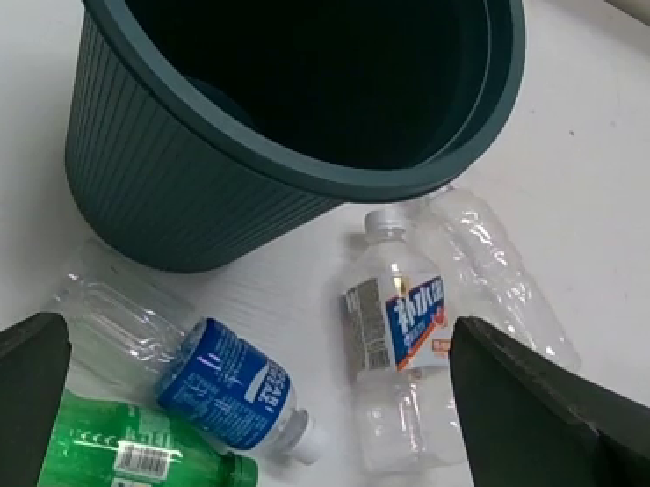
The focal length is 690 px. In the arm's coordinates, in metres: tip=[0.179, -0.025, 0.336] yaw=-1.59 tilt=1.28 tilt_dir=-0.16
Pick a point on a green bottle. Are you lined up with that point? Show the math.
Green bottle: at (115, 452)
Going straight down, the gripper lands at: (38, 448)
Error right in the picture ≈ 0.035 m
Error up in the picture ≈ -0.005 m
Picture right, in the arm's axes = (cos(yaw), sin(yaw)) = (cos(-1.59), sin(-1.59)) = (-0.019, -1.000)
Picture up, in the arm's axes = (-sin(yaw), cos(yaw)) = (1.000, -0.019)
Move = error right · picture right + error up · picture up = 0.035 · (-0.019, -1.000) + (-0.005) · (1.000, -0.019) = (-0.006, -0.035) m
New position = tip + move = (0.179, -0.025) + (-0.006, -0.035) = (0.173, -0.060) m
Distance to move = √((-0.006)² + (-0.035)²) = 0.036 m
Lined up (within 0.02 m)? 0.036 ≥ 0.02, so no
